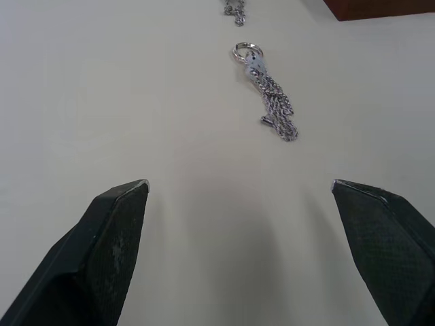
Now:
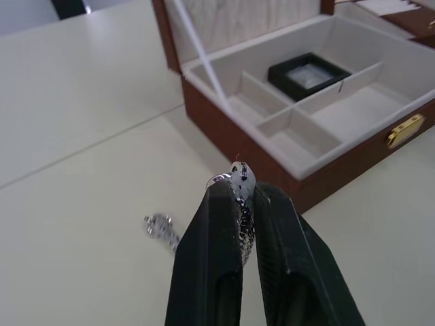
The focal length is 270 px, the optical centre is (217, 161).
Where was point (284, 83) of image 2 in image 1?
out of view
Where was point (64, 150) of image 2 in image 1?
out of view
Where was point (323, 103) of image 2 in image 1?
out of view
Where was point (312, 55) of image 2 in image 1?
out of view
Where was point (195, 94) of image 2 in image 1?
out of view
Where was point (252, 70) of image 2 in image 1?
out of view
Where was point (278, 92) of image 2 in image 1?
out of view
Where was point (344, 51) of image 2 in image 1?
out of view
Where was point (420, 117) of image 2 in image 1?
out of view
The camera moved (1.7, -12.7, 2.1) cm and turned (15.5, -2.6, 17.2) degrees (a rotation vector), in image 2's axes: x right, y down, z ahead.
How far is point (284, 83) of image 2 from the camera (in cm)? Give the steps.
Match in image 1: out of view, so can't triangulate
Depth by eye ~ 31.6 cm
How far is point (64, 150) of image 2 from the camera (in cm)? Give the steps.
Match in image 1: out of view, so can't triangulate
Depth by eye ~ 30.2 cm
